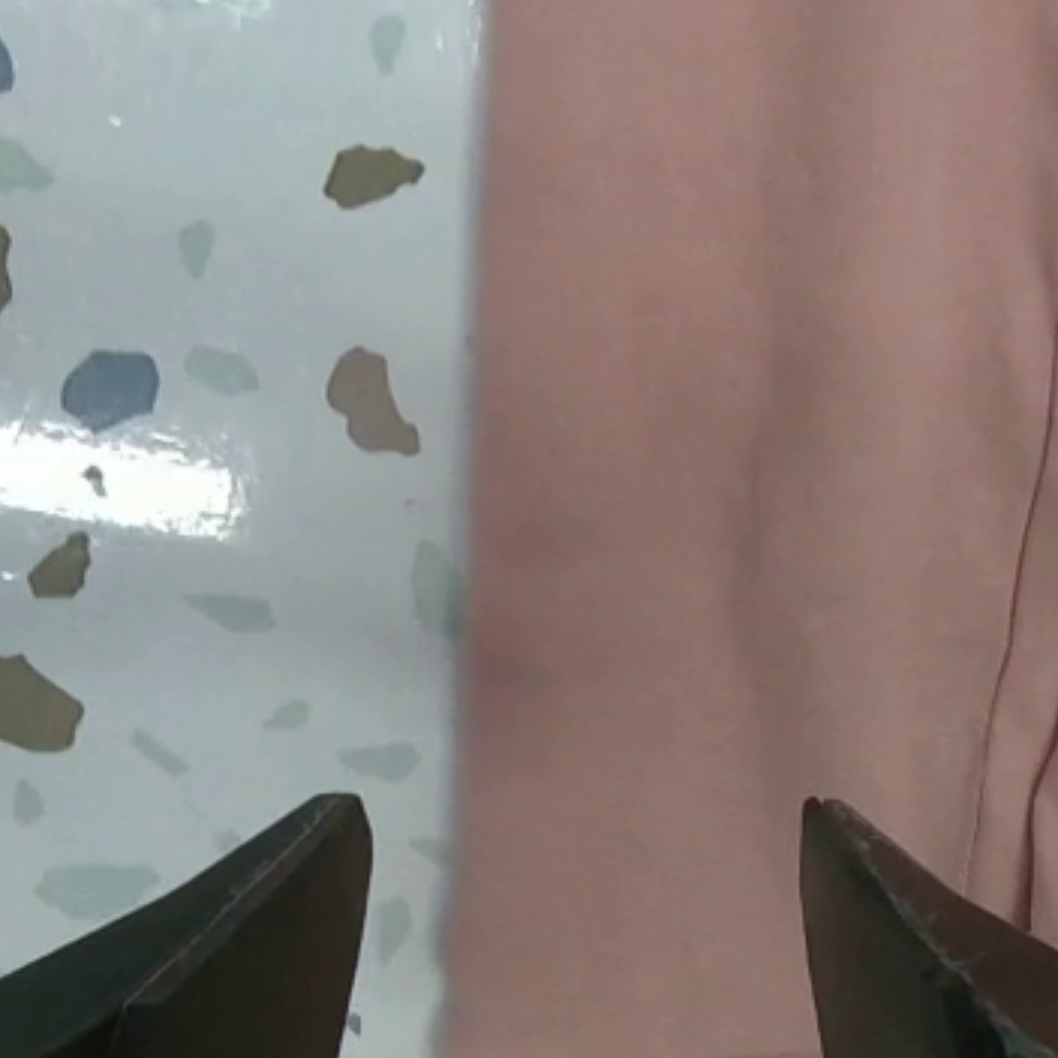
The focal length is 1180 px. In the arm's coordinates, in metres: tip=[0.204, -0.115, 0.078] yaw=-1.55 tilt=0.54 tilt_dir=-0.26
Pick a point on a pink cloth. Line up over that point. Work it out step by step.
Pink cloth: pixel (1035, 311)
Where the gripper would land: (530, 641)
Gap right in the image ~ 0.092 m
Gap up in the image ~ 0.058 m
Image right, in the arm's axes = (cos(yaw), sin(yaw)) = (cos(-1.55), sin(-1.55)) = (0.021, -1.000)
Image up, in the arm's axes = (-sin(yaw), cos(yaw)) = (1.000, 0.021)
Move = gap right * image right + gap up * image up = 0.092 * (0.021, -1.000) + 0.058 * (1.000, 0.021) = (0.060, -0.091) m
New position = tip + move = (0.204, -0.115) + (0.060, -0.091) = (0.264, -0.206) m
Distance to move = sqrt(0.060**2 + (-0.091)**2) = 0.109 m
Lined up to begin with (within 0.02 m)? 0.109 >= 0.02, so no
